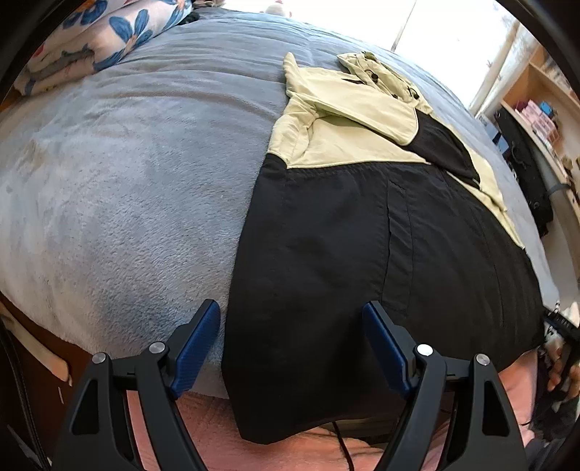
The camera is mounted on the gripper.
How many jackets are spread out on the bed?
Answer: Just one
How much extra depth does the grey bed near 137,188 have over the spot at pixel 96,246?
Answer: 1.3in
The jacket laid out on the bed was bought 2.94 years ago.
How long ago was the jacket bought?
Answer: The jacket was bought 2.94 years ago.
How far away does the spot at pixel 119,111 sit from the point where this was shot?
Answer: 7.3in
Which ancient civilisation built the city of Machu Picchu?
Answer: The Inca
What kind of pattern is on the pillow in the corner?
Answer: Blue leaves on a pale background
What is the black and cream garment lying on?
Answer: It is lying on the bed with the greyish-blue cover.
